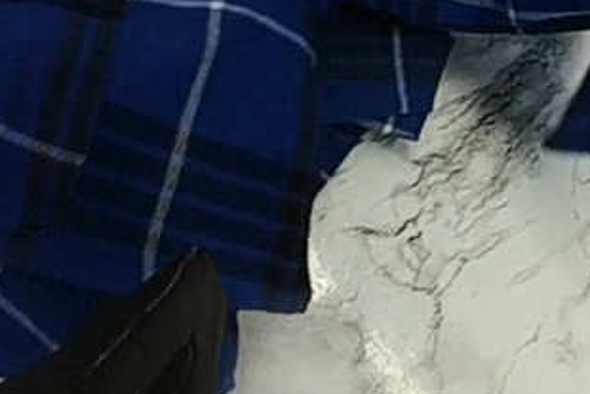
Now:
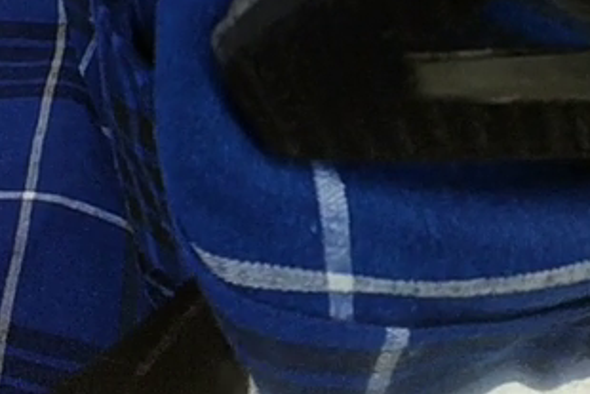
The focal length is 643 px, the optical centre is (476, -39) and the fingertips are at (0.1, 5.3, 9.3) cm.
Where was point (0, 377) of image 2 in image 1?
[174, 193]
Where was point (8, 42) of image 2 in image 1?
out of view
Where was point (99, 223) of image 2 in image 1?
[286, 40]
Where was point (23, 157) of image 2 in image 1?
out of view
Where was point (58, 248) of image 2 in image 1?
[244, 58]
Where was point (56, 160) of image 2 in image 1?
out of view
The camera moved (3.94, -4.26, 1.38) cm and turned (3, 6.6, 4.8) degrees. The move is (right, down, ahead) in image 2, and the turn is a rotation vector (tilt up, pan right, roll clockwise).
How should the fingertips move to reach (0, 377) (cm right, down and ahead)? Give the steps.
Match in image 1: (174, 193)
Lens distortion: too large to triangulate
Depth by eye ≈ 12.5 cm
Right of the camera ≈ -14.0 cm
Down from the camera ≈ 12.3 cm
From the fingertips = (right, down, depth) - fingertips = (-14.0, 12.3, 12.5) - (0.1, 5.3, 9.3) = (-14.1, 7.0, 3.2) cm
Between the fingers? no
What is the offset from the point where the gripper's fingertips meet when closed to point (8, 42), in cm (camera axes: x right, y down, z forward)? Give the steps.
Match in image 1: out of view, so can't triangulate
Depth by eye ≈ 20.1 cm
Right of the camera ≈ -18.0 cm
Down from the camera ≈ 3.1 cm
From the fingertips = (right, down, depth) - fingertips = (-18.0, 3.1, 20.1) - (0.1, 5.3, 9.3) = (-18.1, -2.2, 10.8) cm
Between the fingers? no
